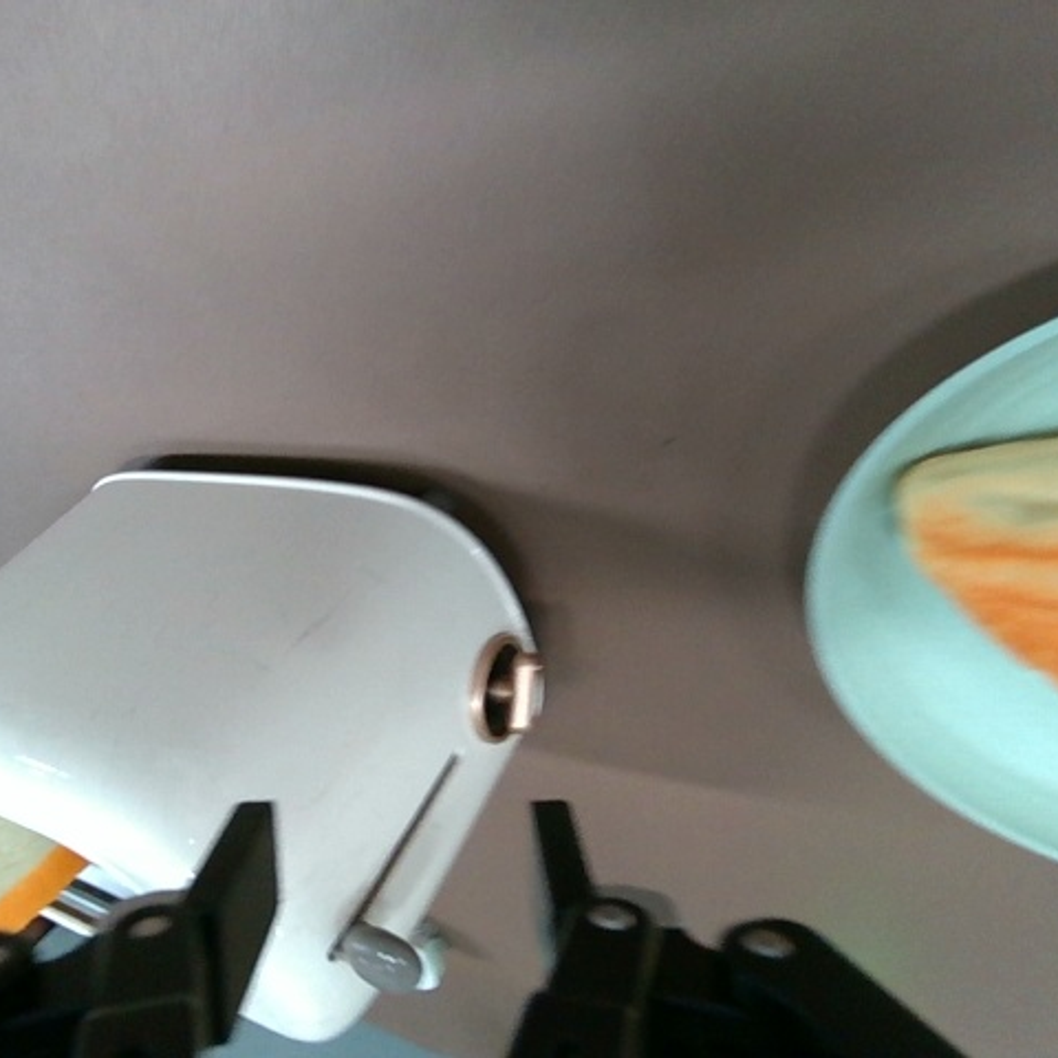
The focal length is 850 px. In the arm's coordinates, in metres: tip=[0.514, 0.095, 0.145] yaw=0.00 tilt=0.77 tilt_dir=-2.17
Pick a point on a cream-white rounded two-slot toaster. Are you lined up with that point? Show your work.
Cream-white rounded two-slot toaster: at (210, 644)
Where the gripper would land if it went straight down: (672, 399)
Gap right in the picture ≈ -0.108 m
Gap up in the picture ≈ -0.064 m
Picture right, in the arm's axes = (cos(yaw), sin(yaw)) = (cos(0.00), sin(0.00)) = (1.000, 0.000)
Picture up, in the arm's axes = (-sin(yaw), cos(yaw)) = (0.000, 1.000)
Move = gap right · picture right + gap up · picture up = -0.108 · (1.000, 0.000) + (-0.064) · (0.000, 1.000) = (-0.108, -0.064) m
Target = tip + move = (0.514, 0.095) + (-0.108, -0.064) = (0.406, 0.031) m
Distance to move = √((-0.108)² + (-0.064)²) = 0.126 m
Lined up (within 0.02 m)? 0.126 ≥ 0.02, so no
